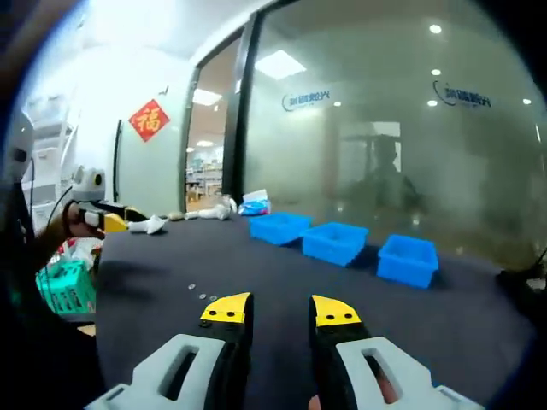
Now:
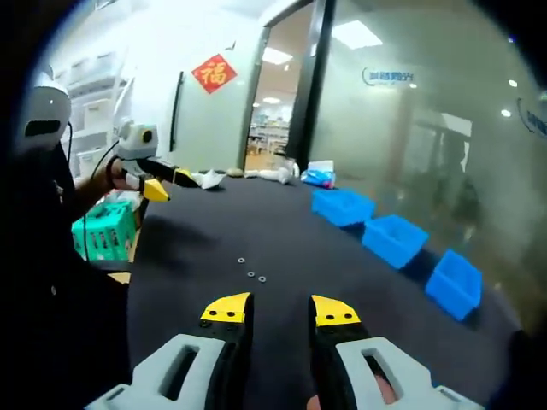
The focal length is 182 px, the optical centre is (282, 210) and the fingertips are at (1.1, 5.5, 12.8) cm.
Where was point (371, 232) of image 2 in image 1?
[310, 241]
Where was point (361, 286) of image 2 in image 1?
[315, 287]
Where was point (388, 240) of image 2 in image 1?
[330, 244]
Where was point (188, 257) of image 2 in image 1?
[144, 292]
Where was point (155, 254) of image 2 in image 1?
[114, 294]
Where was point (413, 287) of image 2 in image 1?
[364, 275]
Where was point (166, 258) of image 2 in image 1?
[125, 296]
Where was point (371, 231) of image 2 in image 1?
[310, 240]
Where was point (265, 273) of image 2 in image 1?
[215, 294]
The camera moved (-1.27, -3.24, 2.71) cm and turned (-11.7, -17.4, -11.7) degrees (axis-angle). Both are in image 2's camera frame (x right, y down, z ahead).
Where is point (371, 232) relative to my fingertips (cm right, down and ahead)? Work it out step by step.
Same point in image 1: (310, 241)
Lens distortion: too large to triangulate
Depth ~ 33.6 cm
Right of the camera ~ 18.1 cm
Down from the camera ~ 4.5 cm
Offset = (right, down, depth) - fingertips = (18.1, 4.5, 33.6) - (1.1, 5.5, 12.8) = (17.0, -1.0, 20.8) cm
If I closed now, would that point be between the fingertips? no
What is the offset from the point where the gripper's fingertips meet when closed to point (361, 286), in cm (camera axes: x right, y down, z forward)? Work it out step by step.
Same point in image 1: (315, 287)
Lens distortion: too large to triangulate
Depth ~ 24.3 cm
Right of the camera ~ 12.3 cm
Down from the camera ~ 11.7 cm
Offset = (right, down, depth) - fingertips = (12.3, 11.7, 24.3) - (1.1, 5.5, 12.8) = (11.2, 6.2, 11.5) cm
If I closed now, would that point be between the fingertips? no
